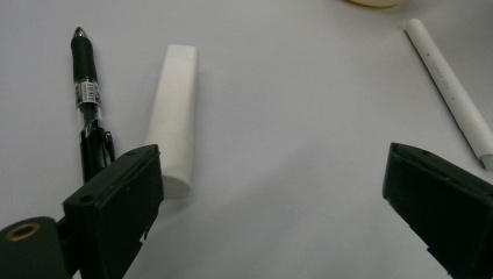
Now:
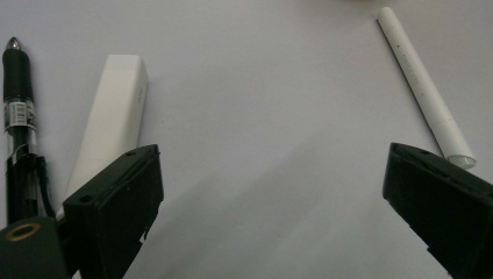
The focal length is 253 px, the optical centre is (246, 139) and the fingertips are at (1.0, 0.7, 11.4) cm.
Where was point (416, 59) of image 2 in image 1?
[446, 66]
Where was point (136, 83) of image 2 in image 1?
[193, 71]
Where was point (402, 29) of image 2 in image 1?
[432, 39]
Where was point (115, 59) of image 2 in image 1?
[175, 49]
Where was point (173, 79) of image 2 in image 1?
[221, 72]
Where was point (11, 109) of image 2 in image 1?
[82, 88]
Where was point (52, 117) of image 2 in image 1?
[115, 99]
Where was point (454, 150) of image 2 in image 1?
[485, 150]
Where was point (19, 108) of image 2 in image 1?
[89, 87]
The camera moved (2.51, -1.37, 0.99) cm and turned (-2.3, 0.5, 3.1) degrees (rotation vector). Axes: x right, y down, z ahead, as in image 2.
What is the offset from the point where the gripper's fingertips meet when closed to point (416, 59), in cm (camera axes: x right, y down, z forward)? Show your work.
Same point in image 1: (446, 66)
Lens distortion: small
With the camera's turn undone = (446, 66) rotated by (2.3, -0.5, -3.1) degrees = (441, 45)
Shift in x = 441 − 416 = 25 px
Pixels from centre = 441 − 246 = 195 px
Depth = (focal length × move right − pixels from centre × move ahead) ÷ shift = (253 × 2.51 − 195 × 0.99) ÷ 25 = (635.03 − 193.05) ÷ 25 = 441.98 ÷ 25 = 17.7 cm
Right of the camera = (x − centre x) × depth ÷ focal length = (416 − 246) × 17.7 ÷ 253 = 11.9 cm
Down from the camera = (y − centre y) × depth ÷ focal length = (59 − 139) × 17.7 ÷ 253 = -5.6 cm
Offset = (right, down, depth) − fingertips = (11.9, -5.6, 17.7) − (1.0, 0.7, 11.4) = (10.9, -6.3, 6.3) cm
Between the fingers? no
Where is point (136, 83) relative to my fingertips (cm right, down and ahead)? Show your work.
Same point in image 1: (193, 71)
Lens distortion: small
With the camera's turn undone = (193, 71) rotated by (2.3, -0.5, -3.1) degrees = (186, 63)
Shift in x = 186 − 136 = 50 px
Pixels from centre = 186 − 246 = -60 px
Depth = (focal length × move right − pixels from centre × move ahead) ÷ shift = (253 × 2.51 − (-60) × 0.99) ÷ 50 = (635.03 − (-59.4)) ÷ 50 = 694.43 ÷ 50 = 13.9 cm
Right of the camera = (x − centre x) × depth ÷ focal length = (136 − 246) × 13.9 ÷ 253 = -6.0 cm
Down from the camera = (y − centre y) × depth ÷ focal length = (83 − 139) × 13.9 ÷ 253 = -3.1 cm
Offset = (right, down, depth) − fingertips = (-6.0, -3.1, 13.9) − (1.0, 0.7, 11.4) = (-7.0, -3.8, 2.5) cm
Between the fingers? no
